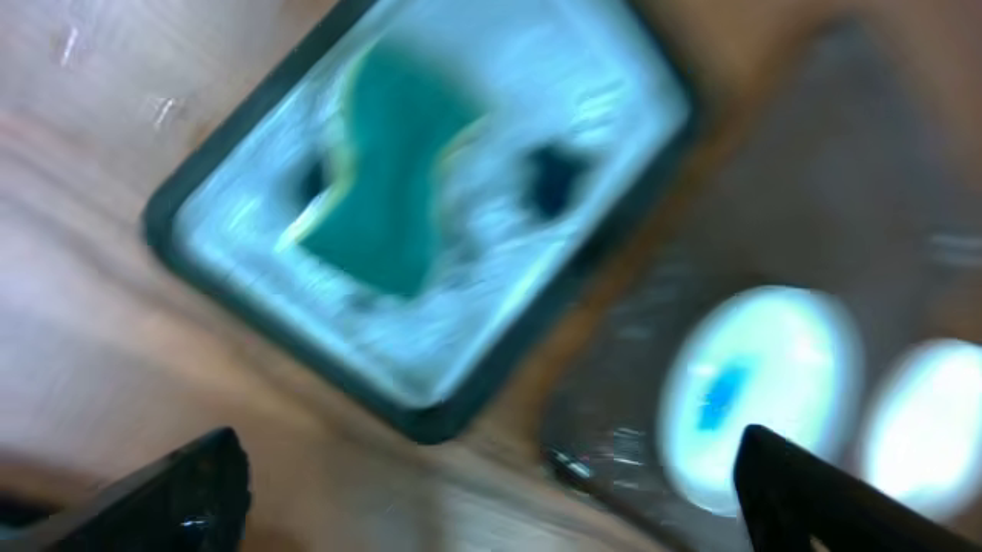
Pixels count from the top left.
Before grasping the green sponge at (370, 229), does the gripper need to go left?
yes
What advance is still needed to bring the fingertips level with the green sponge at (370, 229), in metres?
0.179m from the fingertips.
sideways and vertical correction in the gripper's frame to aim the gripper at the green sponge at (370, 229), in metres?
It's 0.065m left and 0.022m down in the gripper's frame.
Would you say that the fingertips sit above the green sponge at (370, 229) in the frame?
No.
